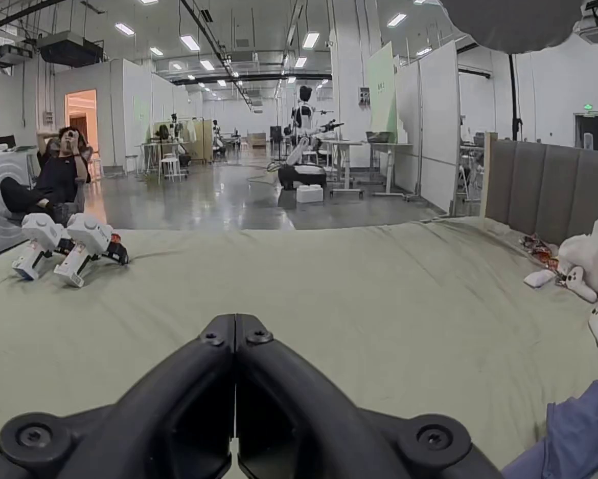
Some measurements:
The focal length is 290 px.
which is deeper the spot at pixel (426, 164) or the spot at pixel (177, 182)
the spot at pixel (177, 182)
In this image, which is closer: the spot at pixel (49, 21) or the spot at pixel (170, 318)?
the spot at pixel (170, 318)
I want to know how far the spot at pixel (303, 373) is from the camera. Measure in m.
0.08 m
In this picture, how far from the camera is the spot at pixel (142, 83)? Measure in m.
5.45 m
Give me the direct distance from the spot at pixel (303, 373) to the spot at pixel (211, 108). Measure in m.
7.42 m
Give me the range from the camera to the spot at pixel (211, 108). Measure in m.
6.39 m
